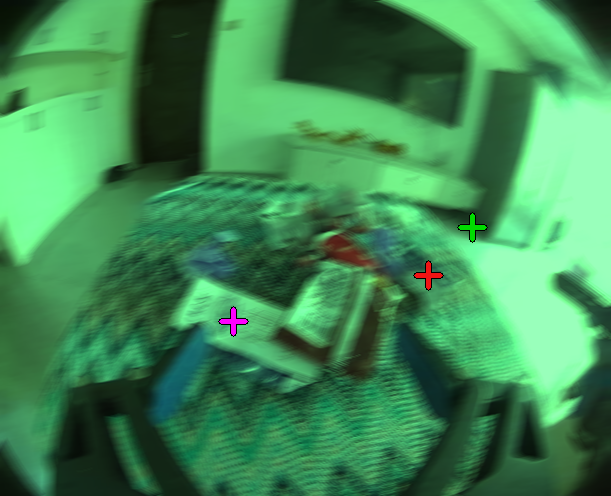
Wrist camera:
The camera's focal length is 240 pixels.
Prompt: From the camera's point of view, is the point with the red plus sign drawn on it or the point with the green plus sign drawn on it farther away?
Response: Of the point with the green plus sign drawn on it and the point with the red plus sign drawn on it, the one with the larger depth is the point with the green plus sign drawn on it.

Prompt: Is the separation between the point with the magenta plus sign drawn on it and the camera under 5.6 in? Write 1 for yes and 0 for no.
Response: 0

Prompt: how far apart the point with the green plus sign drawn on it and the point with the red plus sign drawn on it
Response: The point with the red plus sign drawn on it lies at a distance from the point with the green plus sign drawn on it of about 87.0 in.

